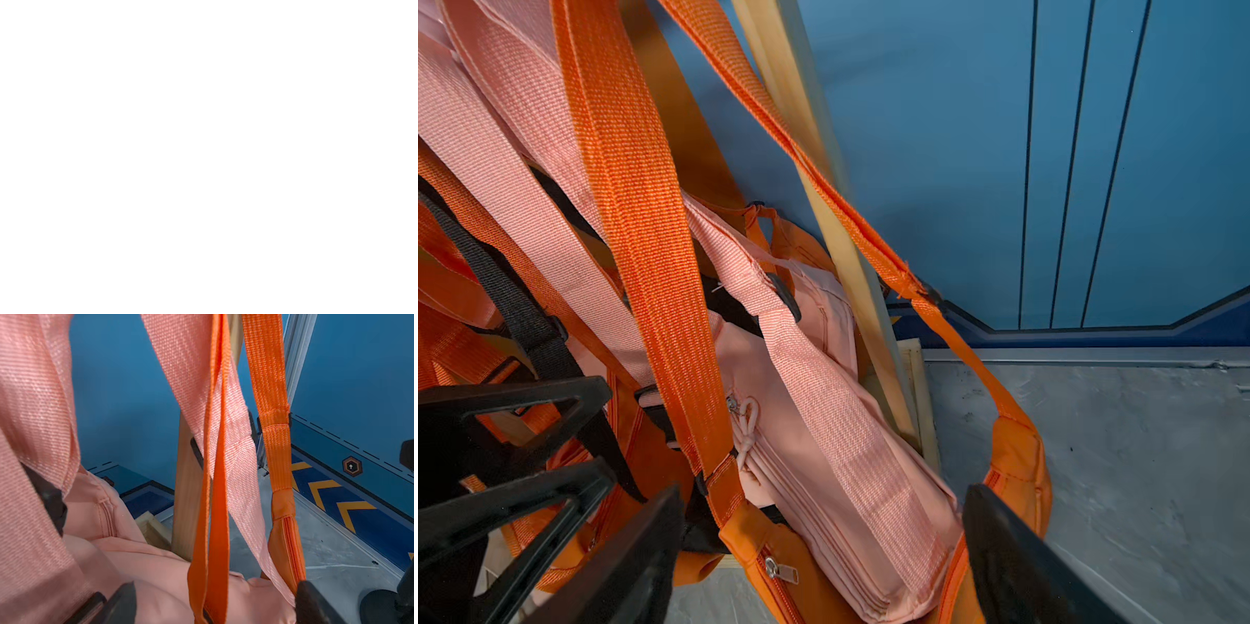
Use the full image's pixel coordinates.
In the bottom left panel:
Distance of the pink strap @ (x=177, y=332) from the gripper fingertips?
~100 mm
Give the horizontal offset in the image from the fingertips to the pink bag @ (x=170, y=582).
left: 57 mm
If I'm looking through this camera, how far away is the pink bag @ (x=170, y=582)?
~293 mm
